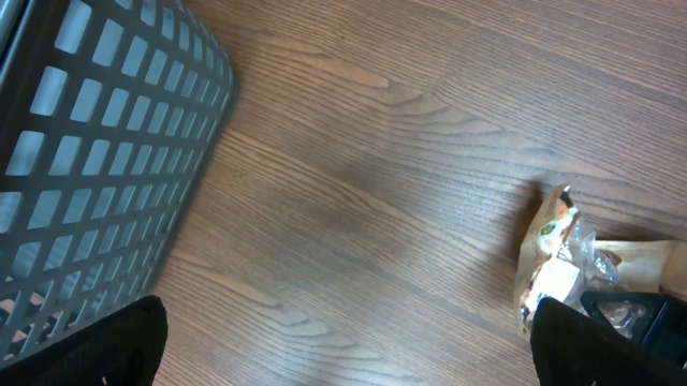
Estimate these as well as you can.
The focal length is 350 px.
the grey basket seen at (120,86) in-plane gripper correction: 153 millimeters left / 35 millimeters up
